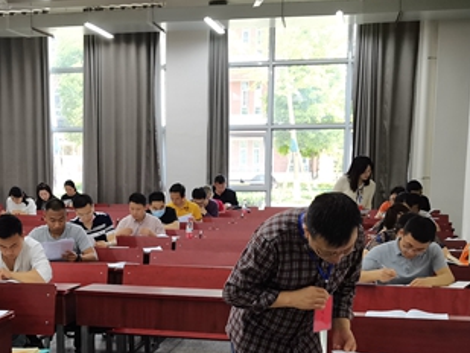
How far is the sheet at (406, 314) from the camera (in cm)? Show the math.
Opposite edges: (365, 312), (449, 316)
Real size ~ 39.7 cm
Apparent size = sqrt((449 - 365)**2 + (316 - 312)**2) = 84 px
Focal length ~ 800 px
Distance from the camera = focal length * real size / apparent size = 800 * 39.7 / 84 = 378.1 cm
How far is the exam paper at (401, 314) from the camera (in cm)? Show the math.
Opposite edges: (365, 312), (448, 315)
Real size ~ 39.6 cm
Apparent size = sqrt((448 - 365)**2 + (315 - 312)**2) = 83 px
Distance from the camera = focal length * real size / apparent size = 800 * 39.6 / 83 = 381.7 cm
